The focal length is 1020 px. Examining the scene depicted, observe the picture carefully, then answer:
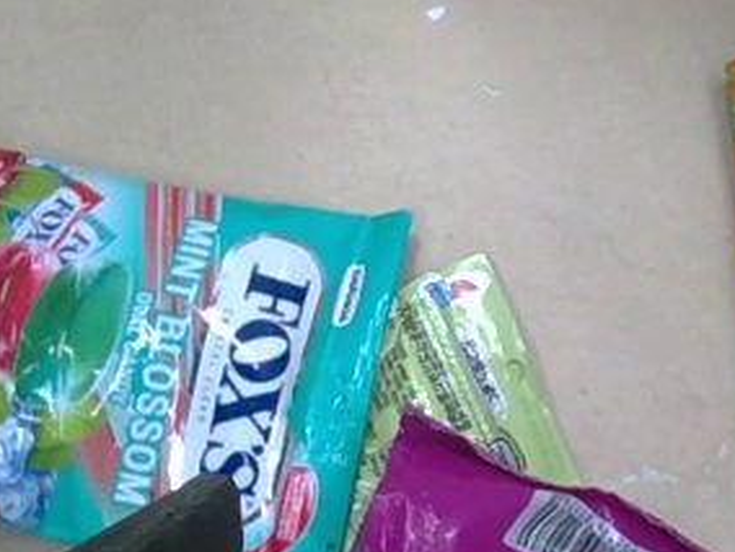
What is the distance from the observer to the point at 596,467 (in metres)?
0.34

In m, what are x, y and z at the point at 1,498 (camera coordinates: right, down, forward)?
(-0.112, 0.069, 0.329)

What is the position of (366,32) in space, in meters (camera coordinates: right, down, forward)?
(0.001, -0.089, 0.393)

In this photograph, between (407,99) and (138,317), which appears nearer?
(138,317)

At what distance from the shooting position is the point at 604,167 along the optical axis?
0.37 metres

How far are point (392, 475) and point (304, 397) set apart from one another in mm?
63

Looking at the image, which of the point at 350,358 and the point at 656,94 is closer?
the point at 350,358

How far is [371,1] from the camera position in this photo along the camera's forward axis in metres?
0.40

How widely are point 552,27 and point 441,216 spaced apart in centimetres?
8.5

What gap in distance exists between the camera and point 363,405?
0.34 metres

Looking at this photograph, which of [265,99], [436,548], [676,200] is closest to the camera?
[436,548]

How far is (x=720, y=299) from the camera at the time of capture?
0.35 metres

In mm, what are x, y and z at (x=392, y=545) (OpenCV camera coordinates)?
(6, 72, 270)

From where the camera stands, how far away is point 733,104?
356 mm

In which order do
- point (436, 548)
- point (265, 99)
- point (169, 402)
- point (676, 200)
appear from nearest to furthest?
point (436, 548) < point (169, 402) < point (676, 200) < point (265, 99)

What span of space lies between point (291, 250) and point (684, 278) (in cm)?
13.8

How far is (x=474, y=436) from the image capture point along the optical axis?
0.34 meters

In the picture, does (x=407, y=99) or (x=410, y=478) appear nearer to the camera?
(x=410, y=478)

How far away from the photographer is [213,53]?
39.7 centimetres

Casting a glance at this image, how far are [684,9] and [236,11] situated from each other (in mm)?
167

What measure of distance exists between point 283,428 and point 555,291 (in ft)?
0.35

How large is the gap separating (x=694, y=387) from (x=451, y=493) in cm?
11.3

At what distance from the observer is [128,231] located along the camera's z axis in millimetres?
352
